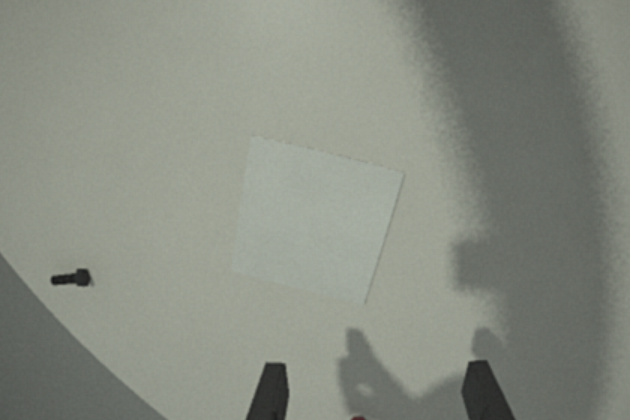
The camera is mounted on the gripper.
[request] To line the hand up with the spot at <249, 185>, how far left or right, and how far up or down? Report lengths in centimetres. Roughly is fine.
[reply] Left: 6 centimeters / up: 5 centimeters.
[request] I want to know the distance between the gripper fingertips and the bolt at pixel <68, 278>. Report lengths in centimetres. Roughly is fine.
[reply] Approximately 23 centimeters.
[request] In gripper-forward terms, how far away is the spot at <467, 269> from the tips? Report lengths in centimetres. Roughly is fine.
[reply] Approximately 8 centimeters.
